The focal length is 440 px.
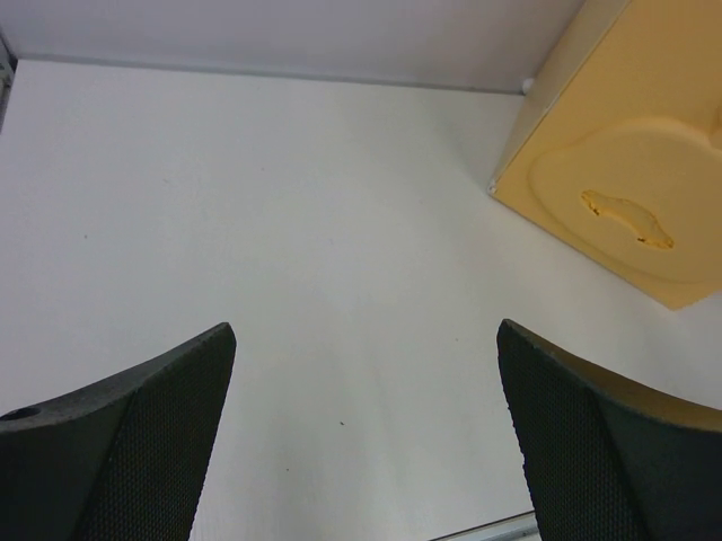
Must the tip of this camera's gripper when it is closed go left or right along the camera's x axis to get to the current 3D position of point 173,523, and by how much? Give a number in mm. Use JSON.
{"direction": "left", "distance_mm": 43}

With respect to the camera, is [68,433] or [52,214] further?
[52,214]

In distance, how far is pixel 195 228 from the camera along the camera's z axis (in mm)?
560

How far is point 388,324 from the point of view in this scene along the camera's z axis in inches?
21.99

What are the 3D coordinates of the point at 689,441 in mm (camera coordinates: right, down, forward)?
(43, 23, 58)

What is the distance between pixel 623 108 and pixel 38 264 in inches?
27.63

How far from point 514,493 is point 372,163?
1.606 feet

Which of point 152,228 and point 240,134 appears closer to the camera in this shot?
point 152,228

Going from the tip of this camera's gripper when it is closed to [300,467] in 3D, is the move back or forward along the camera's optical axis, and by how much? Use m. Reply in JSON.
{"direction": "forward", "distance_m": 0.302}

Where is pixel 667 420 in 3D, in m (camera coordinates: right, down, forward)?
(0.045, 0.022, 0.065)

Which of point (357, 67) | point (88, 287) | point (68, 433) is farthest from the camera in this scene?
point (357, 67)

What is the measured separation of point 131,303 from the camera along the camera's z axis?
492 mm

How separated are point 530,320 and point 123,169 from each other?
587 millimetres

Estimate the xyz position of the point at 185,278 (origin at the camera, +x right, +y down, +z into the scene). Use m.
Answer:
(-0.215, 0.008, 0.522)

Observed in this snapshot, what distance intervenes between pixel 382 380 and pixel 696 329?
20.73 inches

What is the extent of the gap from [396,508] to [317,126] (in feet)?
1.809

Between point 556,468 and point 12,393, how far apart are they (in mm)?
506

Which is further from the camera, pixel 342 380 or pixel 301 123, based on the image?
pixel 301 123

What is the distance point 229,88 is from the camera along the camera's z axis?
2.305ft

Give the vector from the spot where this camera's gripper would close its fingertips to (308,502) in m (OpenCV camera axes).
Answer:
(-0.057, 0.210, 0.287)

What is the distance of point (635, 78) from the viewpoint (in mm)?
498

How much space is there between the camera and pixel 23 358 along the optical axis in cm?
43.8

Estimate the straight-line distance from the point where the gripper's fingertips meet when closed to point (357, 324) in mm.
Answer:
401

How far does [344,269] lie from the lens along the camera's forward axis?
0.582m

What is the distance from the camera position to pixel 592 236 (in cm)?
66.3

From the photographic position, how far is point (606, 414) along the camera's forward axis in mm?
79

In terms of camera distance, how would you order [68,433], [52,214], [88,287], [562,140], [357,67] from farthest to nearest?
1. [357,67]
2. [562,140]
3. [52,214]
4. [88,287]
5. [68,433]
